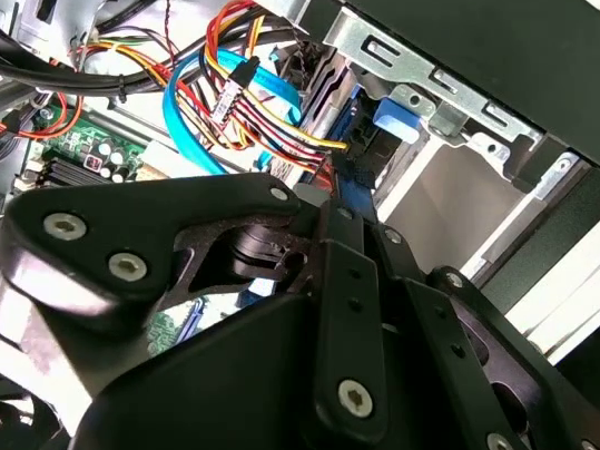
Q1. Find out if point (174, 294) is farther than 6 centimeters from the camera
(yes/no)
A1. yes

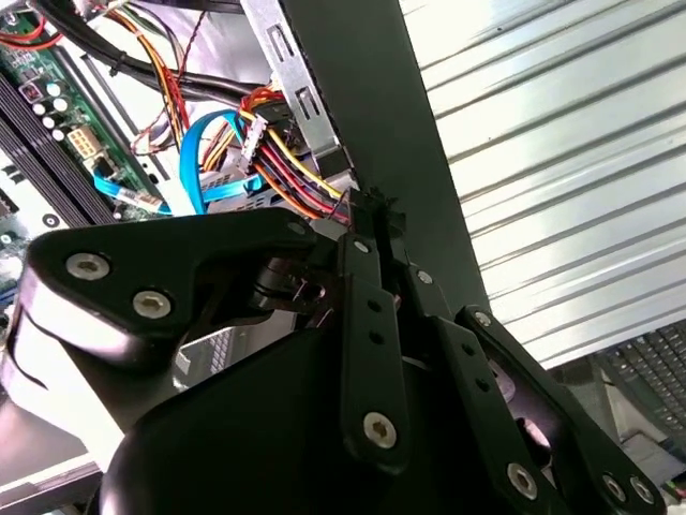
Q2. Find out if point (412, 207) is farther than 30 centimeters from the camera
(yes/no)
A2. no

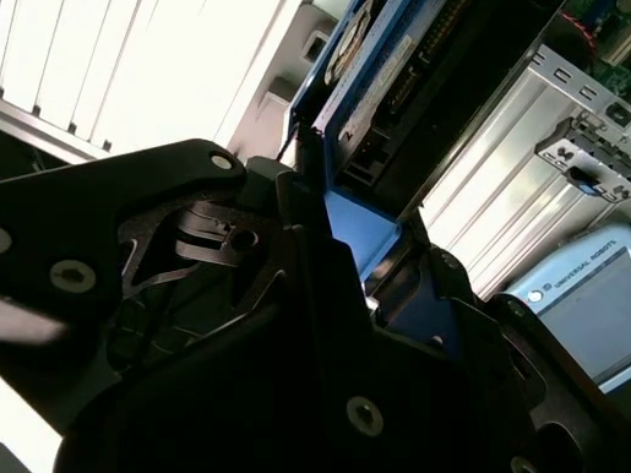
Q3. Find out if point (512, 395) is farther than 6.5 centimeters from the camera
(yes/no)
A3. yes

